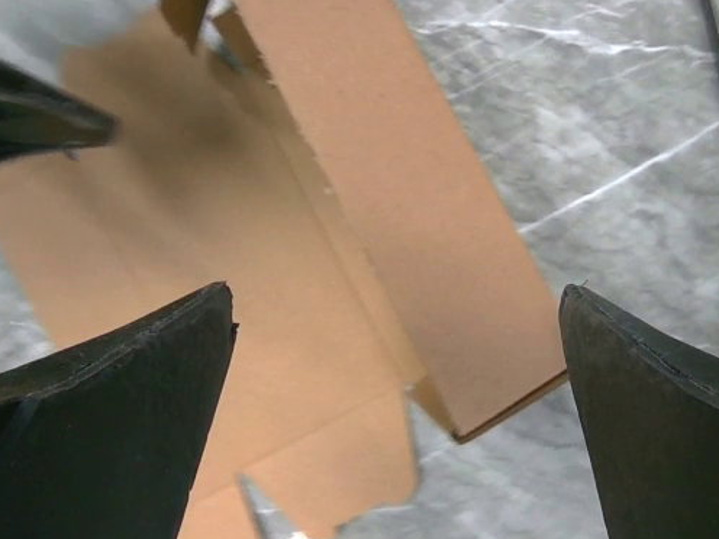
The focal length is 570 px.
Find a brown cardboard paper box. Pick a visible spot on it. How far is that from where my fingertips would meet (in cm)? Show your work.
Where the fingertips would meet: pixel (394, 298), depth ≈ 14.9 cm
Brown cardboard paper box: pixel (235, 151), depth ≈ 27.8 cm
Ahead = object depth - fingertip depth = 27.8 - 14.9 = 12.9 cm
Right of the fingertips ≈ -8.2 cm
Down from the fingertips ≈ -5.5 cm
Straight-line distance = √(ahead² + right² + down²) = √(12.9² + (-8.2)² + (-5.5)²) = 16.2 cm
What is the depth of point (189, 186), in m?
0.277
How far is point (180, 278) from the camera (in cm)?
27.6
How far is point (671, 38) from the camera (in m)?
0.286
